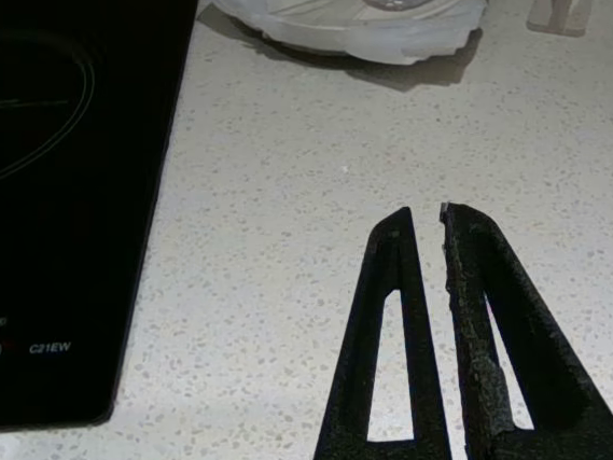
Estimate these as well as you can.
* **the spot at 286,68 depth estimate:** 51.7 cm.
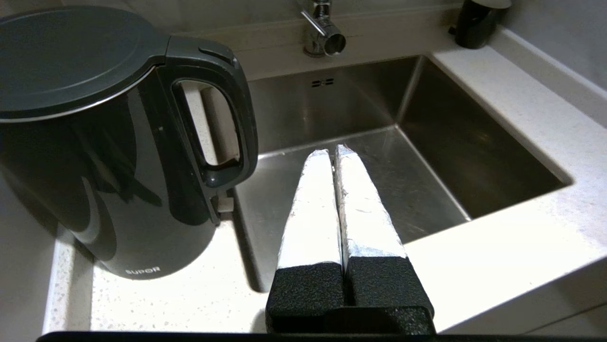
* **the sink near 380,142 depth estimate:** 81.7 cm.
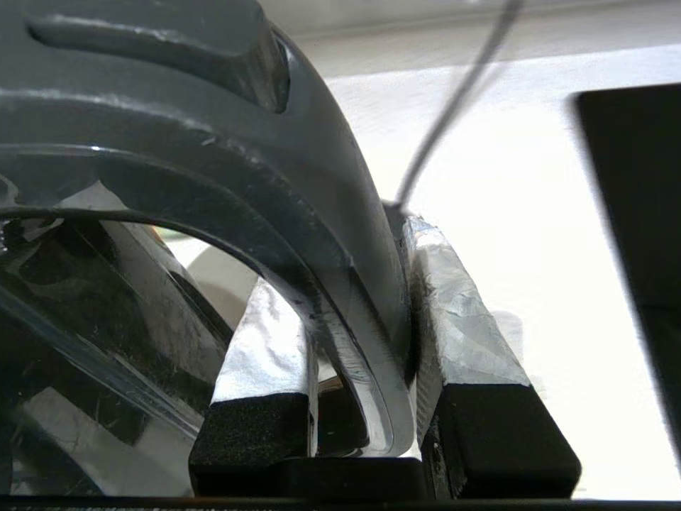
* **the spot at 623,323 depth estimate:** 33.8 cm.
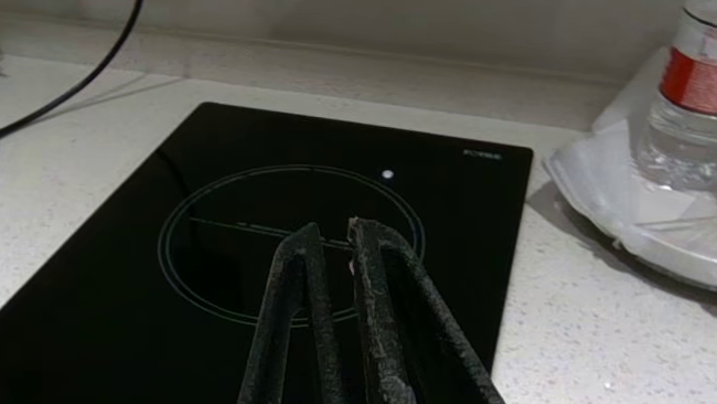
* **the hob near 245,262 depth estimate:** 48.5 cm.
